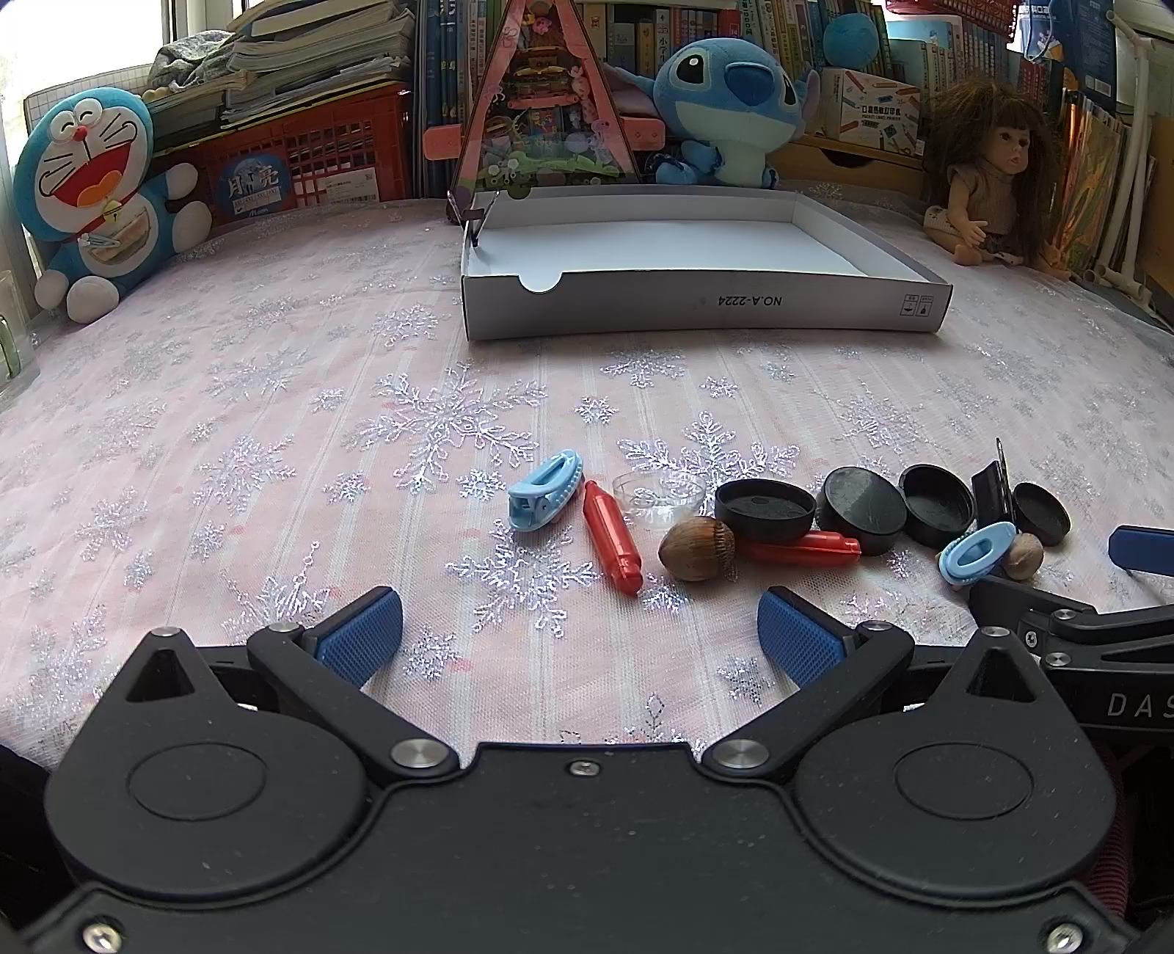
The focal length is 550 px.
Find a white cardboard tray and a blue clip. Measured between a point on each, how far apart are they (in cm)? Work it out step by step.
White cardboard tray: pixel (532, 240), depth ≈ 40.0 cm
Blue clip: pixel (536, 498), depth ≈ 17.3 cm
Offset in the image plane ≈ 18.5 cm
Depth offset = 40.0 − 17.3 = 22.7 cm
Distance = √(offset in the image plane² + depth offset²) = √(18.5² + 22.7²) = 29.3 cm
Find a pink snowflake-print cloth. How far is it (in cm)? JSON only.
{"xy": [283, 432], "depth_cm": 21.8}
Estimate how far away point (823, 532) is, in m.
0.163
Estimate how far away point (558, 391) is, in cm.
24.0
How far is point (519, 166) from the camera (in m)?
0.449
